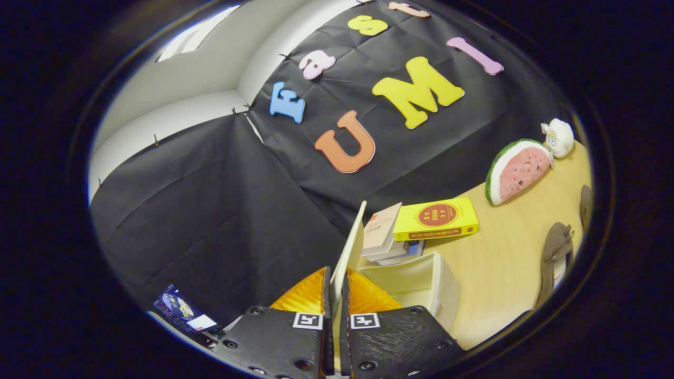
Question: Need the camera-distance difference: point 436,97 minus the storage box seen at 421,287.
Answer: That's about 26.5 cm.

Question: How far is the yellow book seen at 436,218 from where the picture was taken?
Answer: I'd estimate 47.0 cm.

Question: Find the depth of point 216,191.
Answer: About 79.2 cm.

